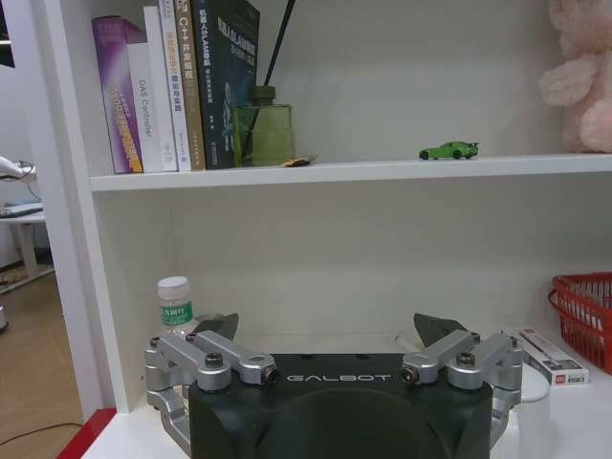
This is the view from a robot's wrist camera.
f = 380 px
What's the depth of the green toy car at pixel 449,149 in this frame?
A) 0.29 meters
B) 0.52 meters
B
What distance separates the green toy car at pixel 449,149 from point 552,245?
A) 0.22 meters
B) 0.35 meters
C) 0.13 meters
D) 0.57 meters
B
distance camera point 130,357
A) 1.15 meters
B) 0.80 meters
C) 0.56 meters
C
